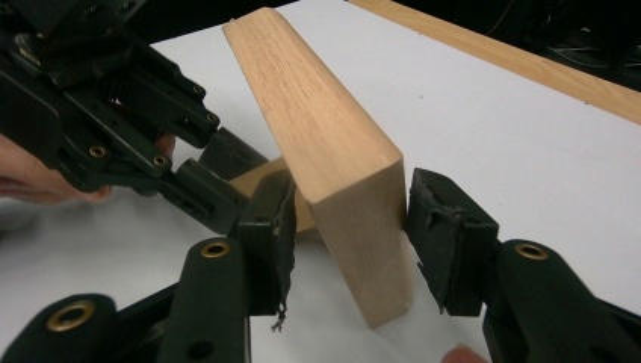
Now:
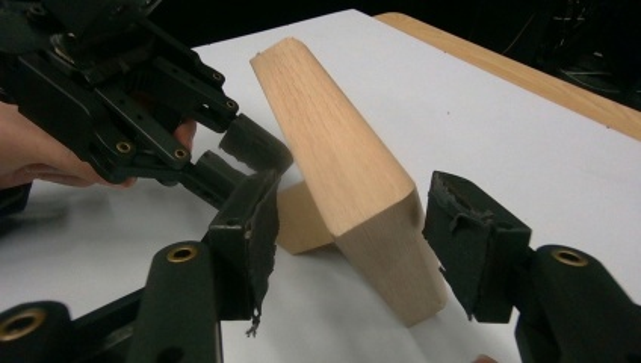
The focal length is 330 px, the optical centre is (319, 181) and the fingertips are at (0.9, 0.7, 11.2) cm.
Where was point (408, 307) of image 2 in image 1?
[375, 305]
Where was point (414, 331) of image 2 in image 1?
[382, 331]
